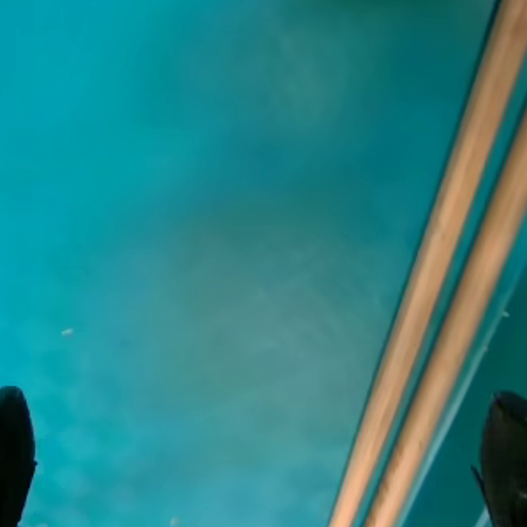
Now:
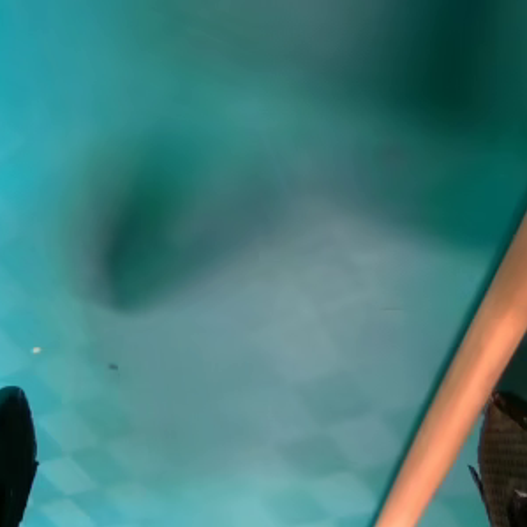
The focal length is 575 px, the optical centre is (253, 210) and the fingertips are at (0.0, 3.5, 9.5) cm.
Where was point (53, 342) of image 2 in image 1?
[81, 325]
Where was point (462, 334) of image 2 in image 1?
[394, 316]
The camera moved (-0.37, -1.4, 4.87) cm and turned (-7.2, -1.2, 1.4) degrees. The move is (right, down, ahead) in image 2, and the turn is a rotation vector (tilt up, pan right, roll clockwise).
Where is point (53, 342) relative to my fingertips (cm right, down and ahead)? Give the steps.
Same point in image 1: (81, 325)
Lens distortion: small
Without the rotation = (81, 325) rotated by (7.2, 1.2, -1.4) degrees = (99, 255)
Disparity in y = 255 - 342 = -87 px
Pixels from centre = 255 - 210 = 45 px
Depth = (focal length * move down - pixels from centre * move ahead) / disparity = (575 * (-1.4) - 45 * 4.87) / (-87) = (-805 - 219.15) / (-87) = -1024.15 / (-87) = 11.8 cm
Right of the camera = (x - centre x) * depth / focal length = (53 - 253) * 11.8 / 575 = -4.1 cm
Down from the camera = (y - centre y) * depth / focal length = (342 - 210) * 11.8 / 575 = 2.7 cm
Offset = (right, down, depth) - fingertips = (-4.1, 2.7, 11.8) - (0.0, 3.5, 9.5) = (-4.1, -0.8, 2.3) cm
Would closing now pinch that exact spot? no
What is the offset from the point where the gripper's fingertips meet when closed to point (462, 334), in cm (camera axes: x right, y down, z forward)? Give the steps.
Same point in image 1: (394, 316)
Lens distortion: small
Without the rotation = (394, 316) rotated by (7.2, 1.2, -1.4) degrees = (406, 239)
Disparity in y = 239 - 334 = -95 px
Pixels from centre = 239 - 210 = 29 px
Depth = (focal length * move down - pixels from centre * move ahead) / disparity = (575 * (-1.4) - 29 * 4.87) / (-95) = (-805 - 141.23) / (-95) = -946.23 / (-95) = 10.0 cm
Right of the camera = (x - centre x) * depth / focal length = (462 - 253) * 10.0 / 575 = 3.6 cm
Down from the camera = (y - centre y) * depth / focal length = (334 - 210) * 10.0 / 575 = 2.2 cm
Offset = (right, down, depth) - fingertips = (3.6, 2.2, 10.0) - (0.0, 3.5, 9.5) = (3.6, -1.3, 0.5) cm
Would closing now pinch that exact spot? maybe
